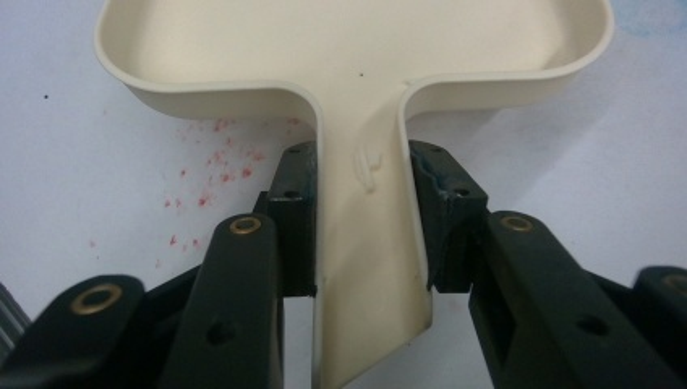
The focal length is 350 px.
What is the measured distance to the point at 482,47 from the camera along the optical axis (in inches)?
4.68

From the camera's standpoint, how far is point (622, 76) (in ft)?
0.50

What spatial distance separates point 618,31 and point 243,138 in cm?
17.4

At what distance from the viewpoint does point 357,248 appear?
0.10 metres

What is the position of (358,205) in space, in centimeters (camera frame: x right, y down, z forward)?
(0.4, 0.3, 9.8)

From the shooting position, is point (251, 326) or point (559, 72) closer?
point (251, 326)

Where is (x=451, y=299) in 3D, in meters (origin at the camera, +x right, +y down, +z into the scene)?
(0.046, 0.044, 0.149)

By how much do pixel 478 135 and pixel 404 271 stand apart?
0.09 m

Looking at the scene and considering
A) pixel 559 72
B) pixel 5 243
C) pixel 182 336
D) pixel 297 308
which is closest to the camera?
pixel 182 336

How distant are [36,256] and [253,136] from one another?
0.12 m

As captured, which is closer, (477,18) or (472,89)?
(472,89)

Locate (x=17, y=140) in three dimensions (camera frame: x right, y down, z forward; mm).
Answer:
(-167, -28, 178)

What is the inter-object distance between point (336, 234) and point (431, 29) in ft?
0.26

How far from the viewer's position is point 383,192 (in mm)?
99

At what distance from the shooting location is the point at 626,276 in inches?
5.67

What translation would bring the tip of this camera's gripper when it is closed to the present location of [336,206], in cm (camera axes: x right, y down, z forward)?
(-0.7, 0.8, -1.0)

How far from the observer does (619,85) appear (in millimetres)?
151

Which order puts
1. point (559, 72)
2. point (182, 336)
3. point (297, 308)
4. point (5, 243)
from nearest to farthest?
point (182, 336) < point (559, 72) < point (297, 308) < point (5, 243)

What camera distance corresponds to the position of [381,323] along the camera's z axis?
3.57 inches

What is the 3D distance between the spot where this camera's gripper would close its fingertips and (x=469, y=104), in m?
0.04

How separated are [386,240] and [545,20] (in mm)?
96

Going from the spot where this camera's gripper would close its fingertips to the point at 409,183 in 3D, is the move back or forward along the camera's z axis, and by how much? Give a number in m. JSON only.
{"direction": "back", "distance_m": 0.017}

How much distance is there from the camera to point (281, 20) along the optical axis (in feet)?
0.42

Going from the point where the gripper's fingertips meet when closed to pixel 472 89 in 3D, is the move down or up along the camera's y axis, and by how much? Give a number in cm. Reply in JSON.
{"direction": "up", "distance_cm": 2.5}

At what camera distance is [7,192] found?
0.18 m

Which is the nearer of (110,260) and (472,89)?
(472,89)

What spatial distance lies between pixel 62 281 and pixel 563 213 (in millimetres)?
234
